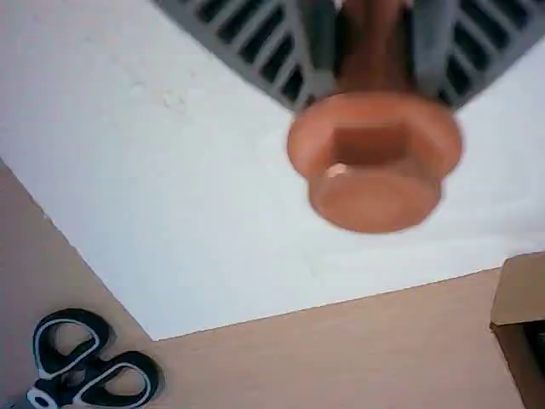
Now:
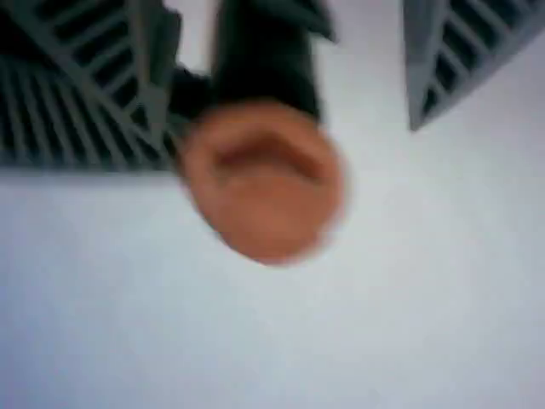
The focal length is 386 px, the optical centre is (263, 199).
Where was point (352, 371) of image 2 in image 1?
out of view
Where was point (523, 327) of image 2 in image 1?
out of view
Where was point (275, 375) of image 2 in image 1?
out of view
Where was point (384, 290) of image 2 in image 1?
out of view
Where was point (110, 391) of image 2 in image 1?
out of view
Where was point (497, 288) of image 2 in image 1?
out of view
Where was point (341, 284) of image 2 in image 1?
out of view
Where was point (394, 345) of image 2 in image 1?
out of view
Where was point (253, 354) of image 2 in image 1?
out of view
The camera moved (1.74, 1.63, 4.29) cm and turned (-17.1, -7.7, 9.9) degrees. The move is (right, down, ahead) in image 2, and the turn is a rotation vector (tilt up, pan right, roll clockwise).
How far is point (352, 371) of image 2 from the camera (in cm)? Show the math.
Match in image 1: out of view, so can't triangulate
Depth by eye ≈ 22.9 cm
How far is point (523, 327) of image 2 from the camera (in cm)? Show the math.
Match in image 1: out of view, so can't triangulate
Depth by eye ≈ 25.4 cm
